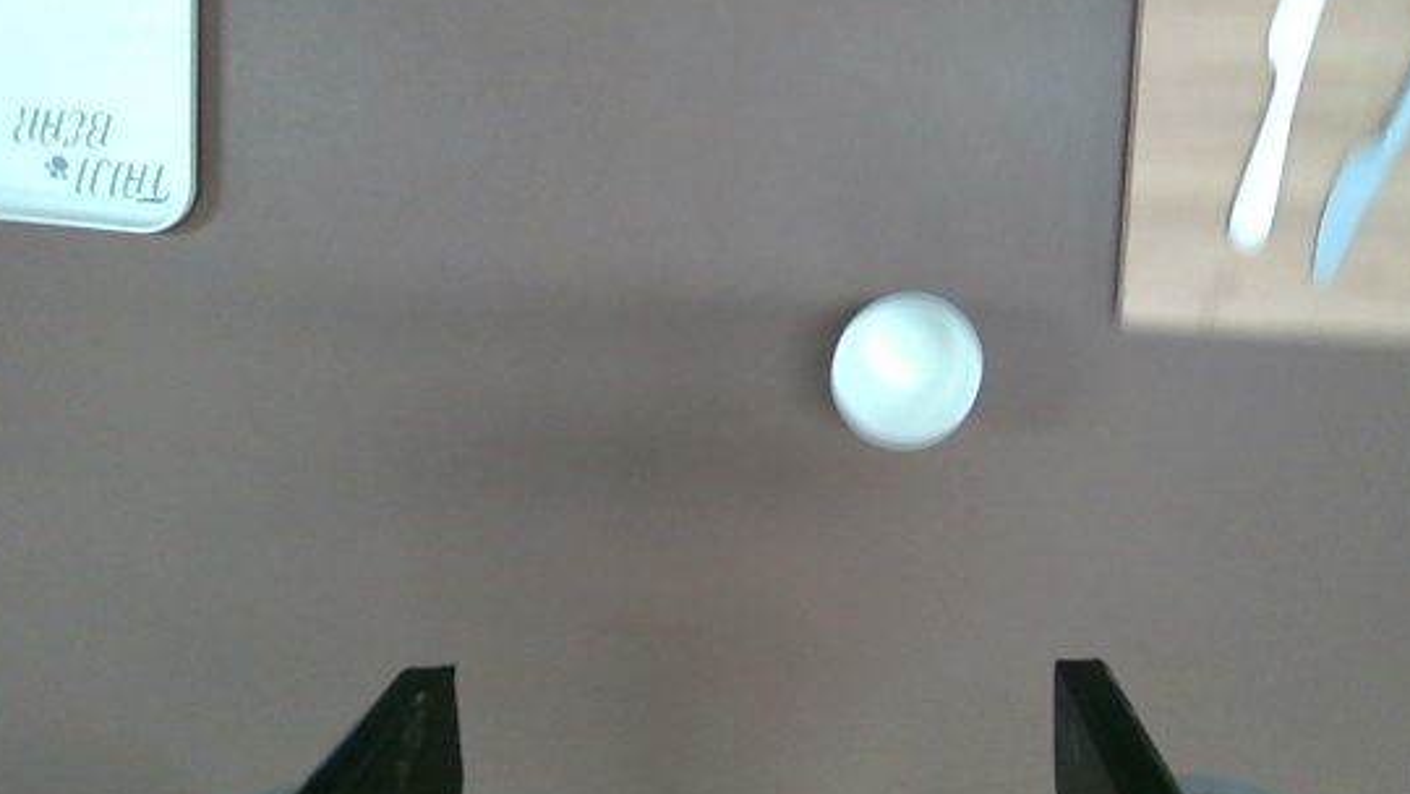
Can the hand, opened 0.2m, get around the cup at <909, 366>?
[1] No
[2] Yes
2
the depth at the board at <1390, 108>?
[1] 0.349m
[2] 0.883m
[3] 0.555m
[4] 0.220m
3
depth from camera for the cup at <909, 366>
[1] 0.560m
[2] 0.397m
1
